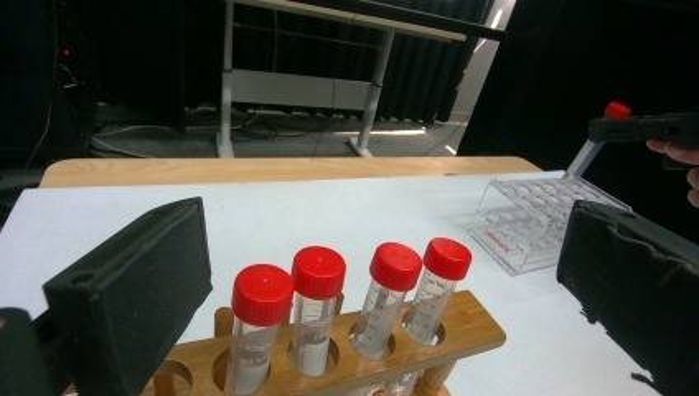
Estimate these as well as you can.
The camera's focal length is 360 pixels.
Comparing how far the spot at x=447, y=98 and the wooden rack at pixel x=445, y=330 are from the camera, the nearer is the wooden rack at pixel x=445, y=330.
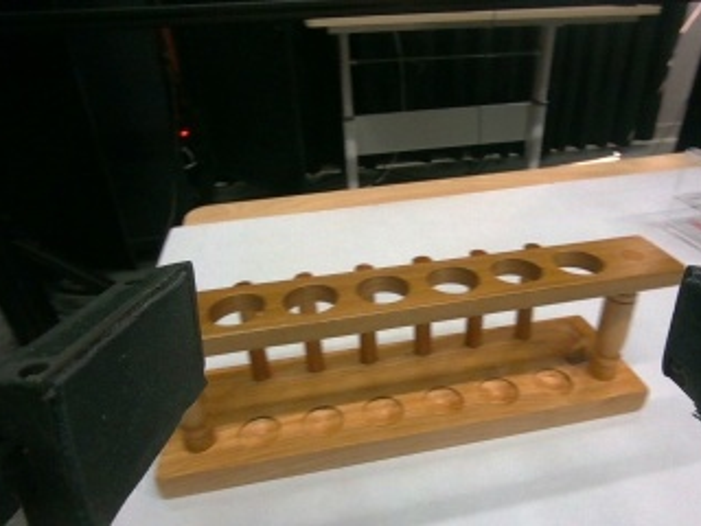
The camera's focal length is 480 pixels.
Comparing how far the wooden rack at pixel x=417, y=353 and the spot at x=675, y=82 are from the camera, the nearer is the wooden rack at pixel x=417, y=353.
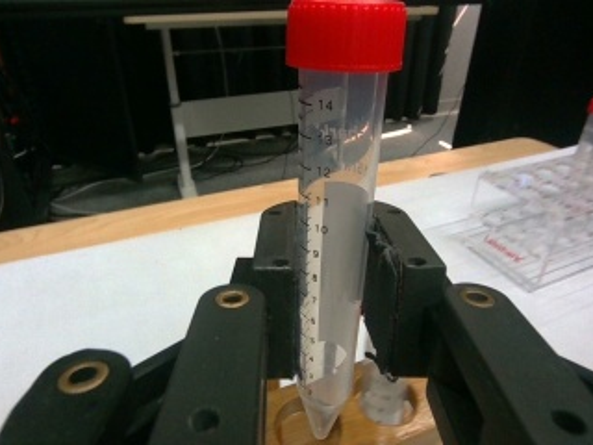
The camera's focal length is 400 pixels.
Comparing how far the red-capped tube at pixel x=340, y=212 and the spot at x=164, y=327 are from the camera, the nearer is the red-capped tube at pixel x=340, y=212.
